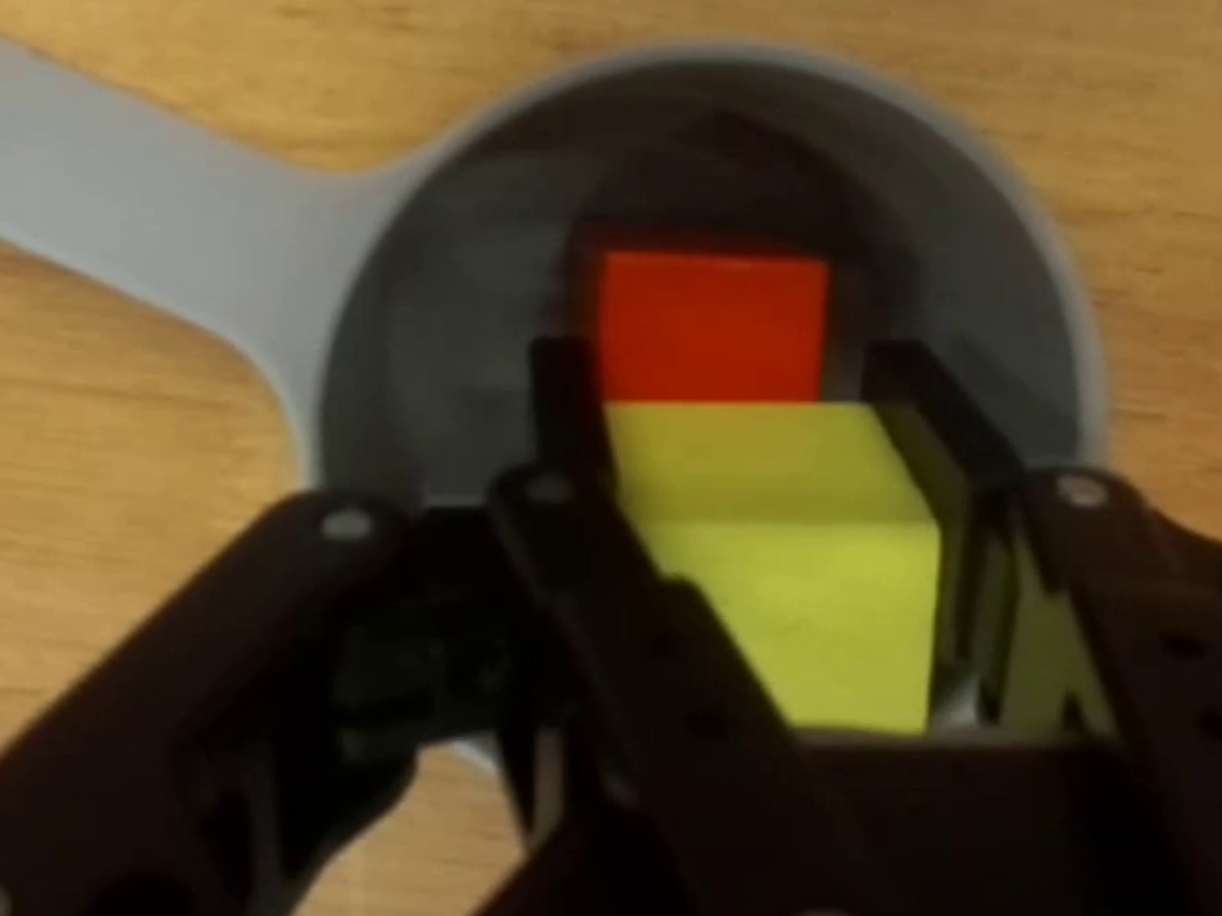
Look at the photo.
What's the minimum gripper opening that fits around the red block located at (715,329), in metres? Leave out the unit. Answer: 0.019
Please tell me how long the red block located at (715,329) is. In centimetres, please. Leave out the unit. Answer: 2.9
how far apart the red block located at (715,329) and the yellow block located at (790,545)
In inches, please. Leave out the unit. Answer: 1.4
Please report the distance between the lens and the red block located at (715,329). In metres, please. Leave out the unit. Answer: 0.169
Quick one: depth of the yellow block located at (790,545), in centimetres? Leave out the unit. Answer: 14.0
